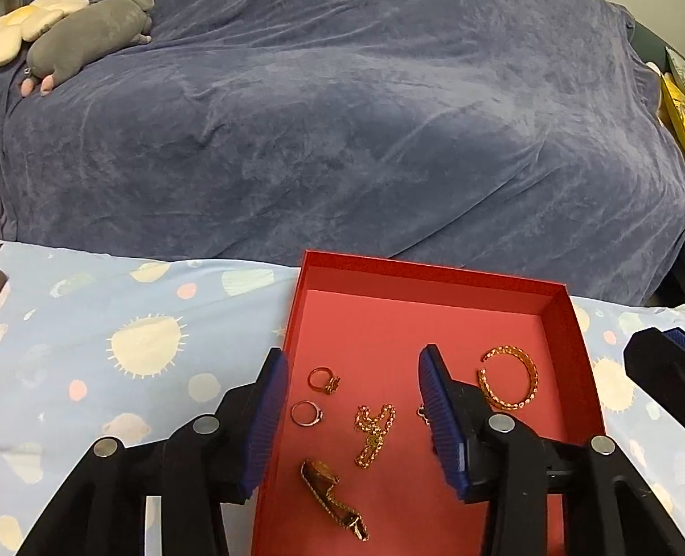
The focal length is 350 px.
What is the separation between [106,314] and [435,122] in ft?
2.073

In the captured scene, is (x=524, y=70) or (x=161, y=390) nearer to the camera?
(x=161, y=390)

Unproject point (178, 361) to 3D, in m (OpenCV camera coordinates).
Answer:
(-0.130, 0.066, 0.254)

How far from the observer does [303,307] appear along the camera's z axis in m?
0.297

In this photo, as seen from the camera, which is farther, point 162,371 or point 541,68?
point 541,68

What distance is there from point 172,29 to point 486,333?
3.933 feet

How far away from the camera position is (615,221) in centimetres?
70.3

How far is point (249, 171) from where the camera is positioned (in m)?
0.678

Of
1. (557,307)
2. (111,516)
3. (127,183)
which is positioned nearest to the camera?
(111,516)

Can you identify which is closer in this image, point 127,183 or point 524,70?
point 127,183

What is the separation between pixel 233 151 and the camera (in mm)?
653

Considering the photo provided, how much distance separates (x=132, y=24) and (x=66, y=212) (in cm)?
59.5

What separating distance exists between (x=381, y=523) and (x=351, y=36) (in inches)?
39.62

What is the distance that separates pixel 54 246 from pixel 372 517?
106.2cm

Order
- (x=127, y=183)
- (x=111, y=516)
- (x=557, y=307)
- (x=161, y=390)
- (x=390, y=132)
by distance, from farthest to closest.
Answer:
(x=127, y=183)
(x=390, y=132)
(x=557, y=307)
(x=161, y=390)
(x=111, y=516)

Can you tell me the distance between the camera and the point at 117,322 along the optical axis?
263 millimetres

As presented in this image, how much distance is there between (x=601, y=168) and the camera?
0.652m

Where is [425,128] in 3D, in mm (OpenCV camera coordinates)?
(158, -290, 627)

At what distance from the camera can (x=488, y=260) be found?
766mm

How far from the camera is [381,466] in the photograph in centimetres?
22.3

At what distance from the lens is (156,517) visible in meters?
0.175

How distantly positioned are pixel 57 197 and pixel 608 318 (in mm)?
1162

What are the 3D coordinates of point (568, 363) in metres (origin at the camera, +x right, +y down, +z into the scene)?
(0.196, 0.077, 0.256)
